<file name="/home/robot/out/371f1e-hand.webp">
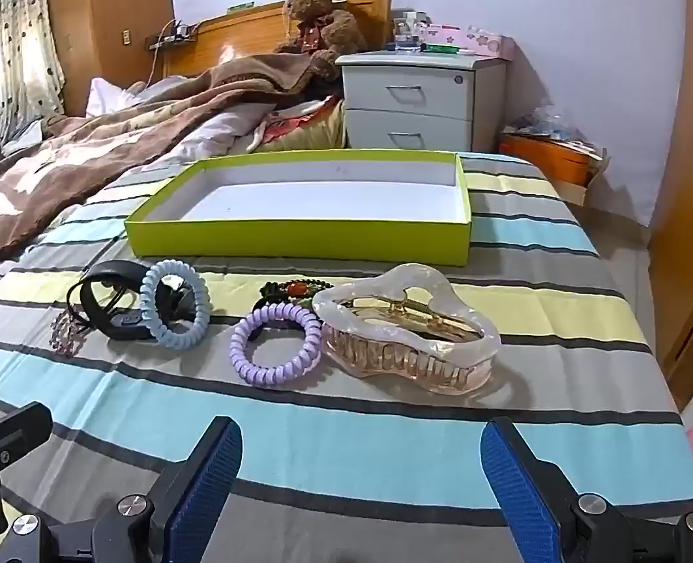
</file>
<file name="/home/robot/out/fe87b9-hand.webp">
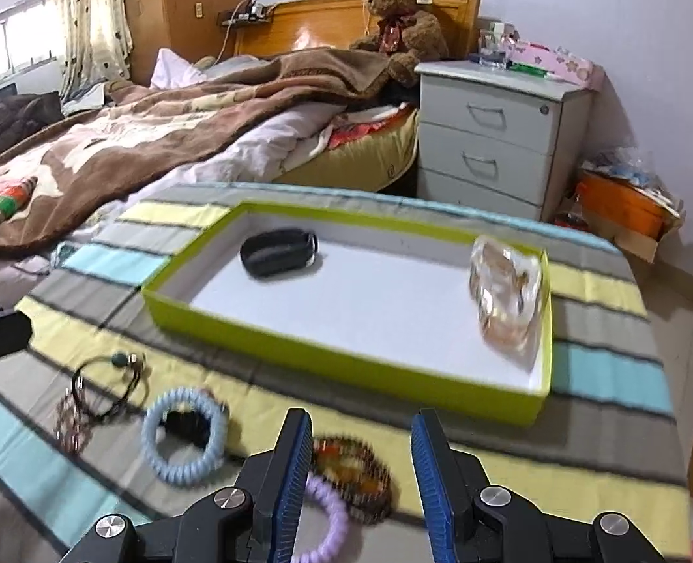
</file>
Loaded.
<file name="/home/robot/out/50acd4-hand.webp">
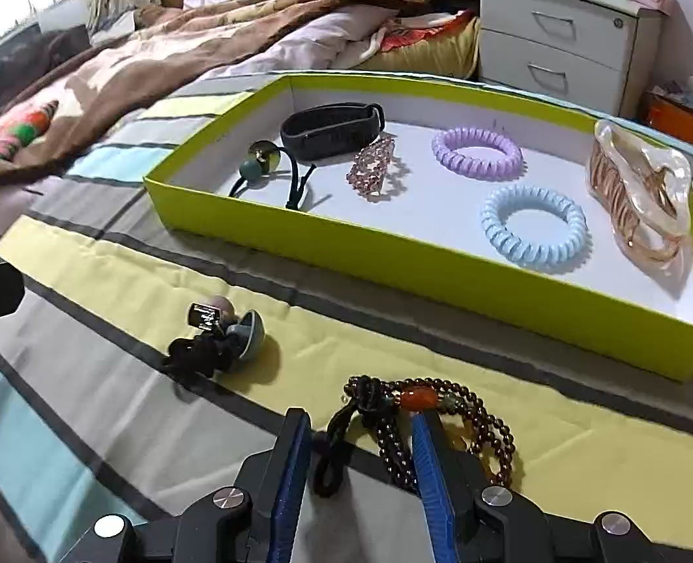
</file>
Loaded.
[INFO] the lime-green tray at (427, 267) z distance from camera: 0.144 m
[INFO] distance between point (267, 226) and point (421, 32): 0.911 m
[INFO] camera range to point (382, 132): 0.255 m
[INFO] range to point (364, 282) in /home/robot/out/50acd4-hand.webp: 0.169 m
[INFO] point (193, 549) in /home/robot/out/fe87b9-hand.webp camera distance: 0.057 m
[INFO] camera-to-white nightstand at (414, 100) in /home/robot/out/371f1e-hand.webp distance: 1.017 m
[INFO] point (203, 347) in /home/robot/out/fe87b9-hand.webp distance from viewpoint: 0.267 m
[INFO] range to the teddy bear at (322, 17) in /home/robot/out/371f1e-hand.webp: 1.159 m
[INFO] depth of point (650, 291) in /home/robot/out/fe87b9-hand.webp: 1.068 m
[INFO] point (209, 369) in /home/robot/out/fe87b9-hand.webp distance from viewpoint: 0.252 m
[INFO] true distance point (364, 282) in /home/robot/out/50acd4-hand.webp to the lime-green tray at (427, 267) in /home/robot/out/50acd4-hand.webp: 0.034 m
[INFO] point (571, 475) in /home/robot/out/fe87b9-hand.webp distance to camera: 0.176 m
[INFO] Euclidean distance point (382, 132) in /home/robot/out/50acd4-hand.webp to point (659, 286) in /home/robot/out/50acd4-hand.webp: 0.192 m
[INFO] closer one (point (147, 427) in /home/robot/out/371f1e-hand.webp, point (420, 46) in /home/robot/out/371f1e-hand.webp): Point (147, 427) in /home/robot/out/371f1e-hand.webp
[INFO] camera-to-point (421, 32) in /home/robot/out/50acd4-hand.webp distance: 0.833 m
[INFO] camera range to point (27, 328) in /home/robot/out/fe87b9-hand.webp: 0.139 m
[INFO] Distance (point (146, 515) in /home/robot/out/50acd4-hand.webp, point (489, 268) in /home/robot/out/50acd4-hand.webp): 0.148 m
